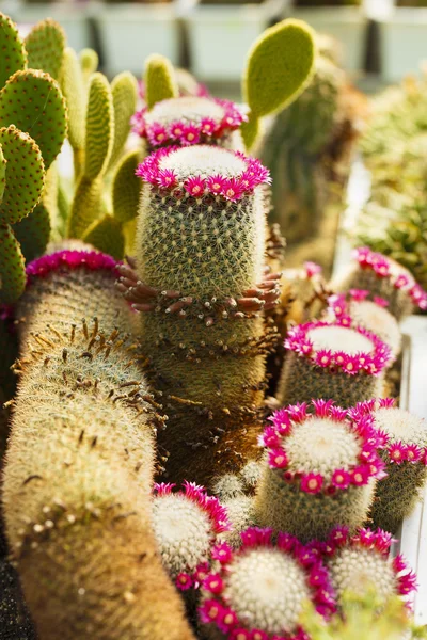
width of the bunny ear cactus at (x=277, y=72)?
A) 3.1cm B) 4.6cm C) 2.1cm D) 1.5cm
B
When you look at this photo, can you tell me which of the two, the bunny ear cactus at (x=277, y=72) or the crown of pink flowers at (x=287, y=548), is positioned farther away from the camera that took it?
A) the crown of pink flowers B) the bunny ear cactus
B
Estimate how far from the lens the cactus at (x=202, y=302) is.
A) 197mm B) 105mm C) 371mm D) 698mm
D
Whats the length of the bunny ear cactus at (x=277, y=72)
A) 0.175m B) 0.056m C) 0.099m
C
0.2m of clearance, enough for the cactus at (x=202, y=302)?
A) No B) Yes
B
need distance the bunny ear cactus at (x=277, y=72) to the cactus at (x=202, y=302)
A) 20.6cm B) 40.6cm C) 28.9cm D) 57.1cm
A
